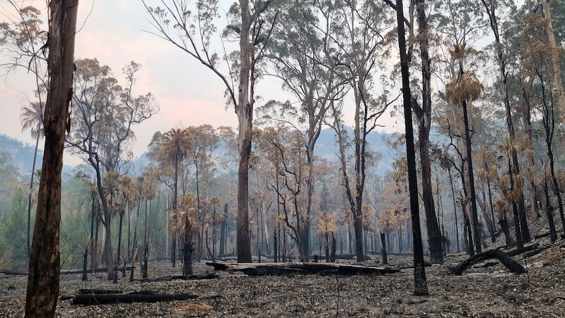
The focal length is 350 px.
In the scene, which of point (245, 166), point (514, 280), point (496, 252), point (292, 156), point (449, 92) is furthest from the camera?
point (292, 156)

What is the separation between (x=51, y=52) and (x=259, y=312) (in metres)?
6.38

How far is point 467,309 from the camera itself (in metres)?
6.95

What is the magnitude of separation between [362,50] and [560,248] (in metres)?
23.1

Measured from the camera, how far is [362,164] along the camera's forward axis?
28078mm

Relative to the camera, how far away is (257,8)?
907 inches

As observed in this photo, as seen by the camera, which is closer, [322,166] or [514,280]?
[514,280]

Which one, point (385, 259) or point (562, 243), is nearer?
point (562, 243)

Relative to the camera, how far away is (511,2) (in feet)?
103

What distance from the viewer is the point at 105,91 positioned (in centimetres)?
3700

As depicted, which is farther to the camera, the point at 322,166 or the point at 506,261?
the point at 322,166

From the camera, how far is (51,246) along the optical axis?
5012mm

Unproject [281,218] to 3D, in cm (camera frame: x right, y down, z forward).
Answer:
(-10, 605, 3575)

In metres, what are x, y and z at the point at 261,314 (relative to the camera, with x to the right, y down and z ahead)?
(-0.46, 3.37, 7.56)

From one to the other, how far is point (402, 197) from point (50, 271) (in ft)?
212

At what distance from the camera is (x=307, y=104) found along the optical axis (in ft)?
110

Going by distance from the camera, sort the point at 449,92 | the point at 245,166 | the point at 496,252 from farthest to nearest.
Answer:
1. the point at 245,166
2. the point at 449,92
3. the point at 496,252

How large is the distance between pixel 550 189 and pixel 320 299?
30.7 metres

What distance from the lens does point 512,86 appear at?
34.2 m

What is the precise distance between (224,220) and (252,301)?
153 feet

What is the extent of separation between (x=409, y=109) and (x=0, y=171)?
90.4 meters

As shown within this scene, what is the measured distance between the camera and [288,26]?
32.4 meters

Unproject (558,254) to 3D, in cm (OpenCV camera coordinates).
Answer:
(883, 306, 1114)
